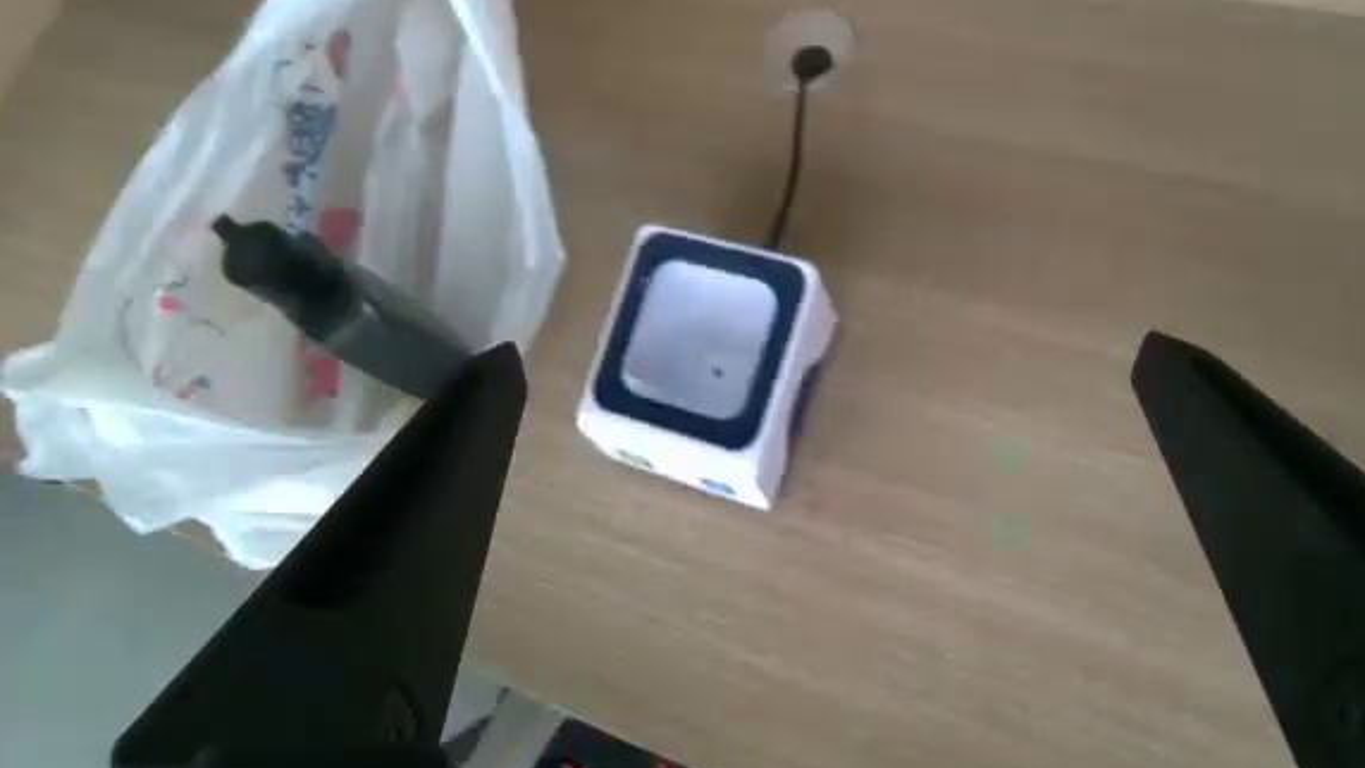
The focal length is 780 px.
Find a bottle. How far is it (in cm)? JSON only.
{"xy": [351, 313], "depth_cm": 35.3}
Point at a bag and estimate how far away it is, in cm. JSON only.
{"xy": [351, 137], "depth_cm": 46.1}
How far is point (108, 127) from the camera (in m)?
0.555
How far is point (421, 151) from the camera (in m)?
0.458
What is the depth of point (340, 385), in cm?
44.1
